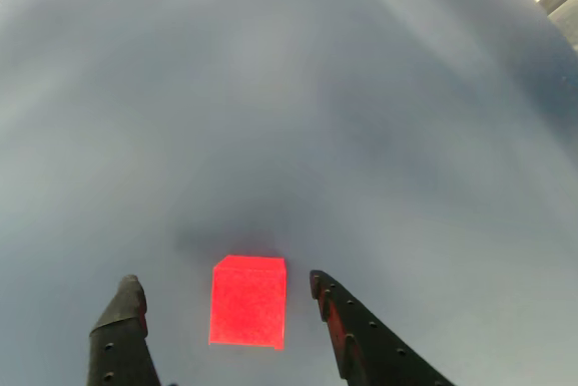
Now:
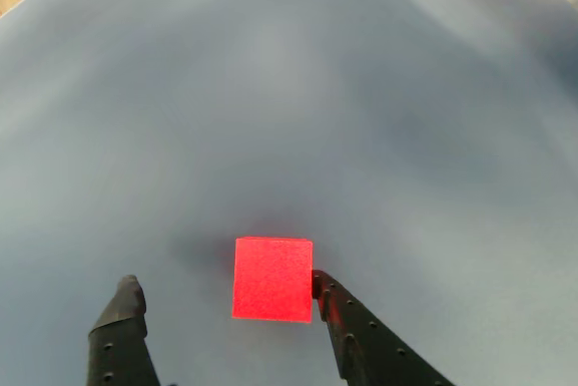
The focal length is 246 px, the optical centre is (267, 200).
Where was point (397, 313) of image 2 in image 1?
[504, 180]
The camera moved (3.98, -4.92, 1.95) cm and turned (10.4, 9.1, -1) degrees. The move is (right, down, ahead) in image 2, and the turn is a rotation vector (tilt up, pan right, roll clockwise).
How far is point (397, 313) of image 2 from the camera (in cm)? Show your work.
Same point in image 1: (504, 180)
Lens distortion: small
Without the rotation = (504, 180) rotated by (-10.4, -9.1, 1) degrees = (439, 228)
Disparity in y = 228 - 313 = -85 px
Pixels from centre = 228 - 200 = 28 px
Depth = (focal length * move down - pixels from centre * move ahead) / disparity = (246 * (-4.92) - 28 * 1.95) / (-85) = (-1210.32 - 54.6) / (-85) = -1264.92 / (-85) = 14.9 cm
